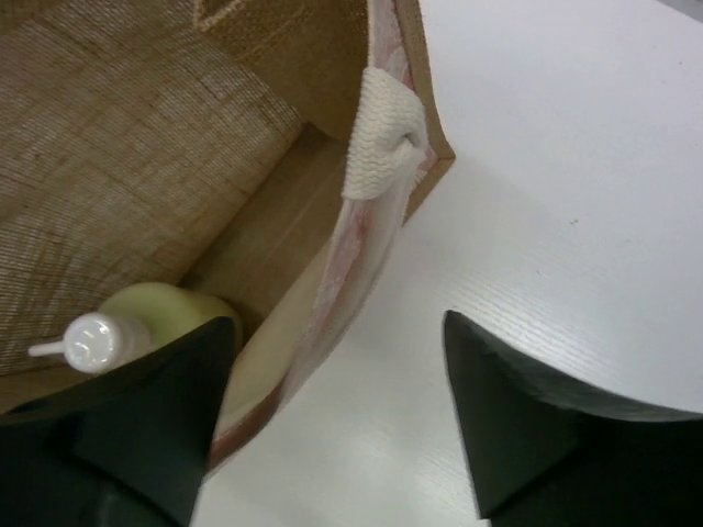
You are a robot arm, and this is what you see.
The depth at the point at (x=540, y=238) is 35.3 centimetres.
The straight-line distance between the point at (x=540, y=238) and the point at (x=450, y=53) is 17.5 centimetres.
The estimated depth of the point at (x=37, y=135) from the camera is 21.1 centimetres.
